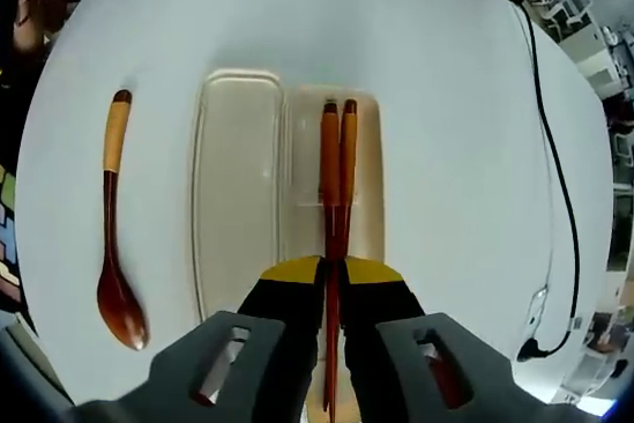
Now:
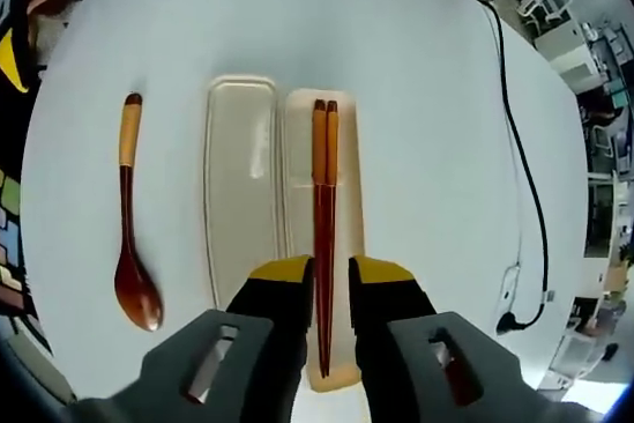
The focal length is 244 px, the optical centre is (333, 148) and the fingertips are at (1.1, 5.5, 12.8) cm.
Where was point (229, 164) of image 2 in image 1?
[223, 169]
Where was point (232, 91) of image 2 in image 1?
[231, 87]
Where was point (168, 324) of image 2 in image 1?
[154, 343]
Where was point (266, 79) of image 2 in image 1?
[270, 74]
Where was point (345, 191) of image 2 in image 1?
[363, 196]
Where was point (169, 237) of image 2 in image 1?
[153, 251]
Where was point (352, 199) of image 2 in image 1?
[372, 208]
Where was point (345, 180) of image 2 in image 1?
[364, 189]
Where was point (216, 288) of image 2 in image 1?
[205, 308]
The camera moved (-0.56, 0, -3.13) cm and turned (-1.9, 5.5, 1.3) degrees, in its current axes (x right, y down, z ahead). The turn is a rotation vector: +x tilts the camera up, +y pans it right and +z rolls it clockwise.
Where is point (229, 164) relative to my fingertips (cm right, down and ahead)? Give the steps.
Same point in image 1: (223, 169)
Lens distortion: small
Corrected for the turn = (223, 169) rotated by (1.9, -5.5, -1.3) degrees = (194, 165)
Shift in x = 194 − 229 = -35 px
Pixels from centre = 194 − 333 = -139 px
Depth = (focal length × move right − pixels from centre × move ahead) ÷ shift = (244 × (-0.56) − (-139) × (-3.13)) ÷ (-35) = (-136.64 − 435.07) ÷ (-35) = -571.71 ÷ (-35) = 16.3 cm
Right of the camera ≈ -7.4 cm
Down from the camera ≈ 1.2 cm
Offset = (right, down, depth) − fingertips = (-7.4, 1.2, 16.3) − (1.1, 5.5, 12.8) = (-8.5, -4.3, 3.5) cm
Between the fingers? no
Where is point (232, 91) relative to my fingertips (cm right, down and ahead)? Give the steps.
Same point in image 1: (231, 87)
Lens distortion: small
Corrected for the turn = (231, 87) rotated by (1.9, -5.5, -1.3) degrees = (200, 78)
Shift in x = 200 − 232 = -32 px
Pixels from centre = 200 − 333 = -133 px
Depth = (focal length × move right − pixels from centre × move ahead) ÷ shift = (244 × (-0.56) − (-133) × (-3.13)) ÷ (-32) = (-136.64 − 416.29) ÷ (-32) = -552.93 ÷ (-32) = 17.3 cm
Right of the camera ≈ -7.7 cm
Down from the camera ≈ -4.3 cm
Offset = (right, down, depth) − fingertips = (-7.7, -4.3, 17.3) − (1.1, 5.5, 12.8) = (-8.8, -9.8, 4.5) cm
Between the fingers? no
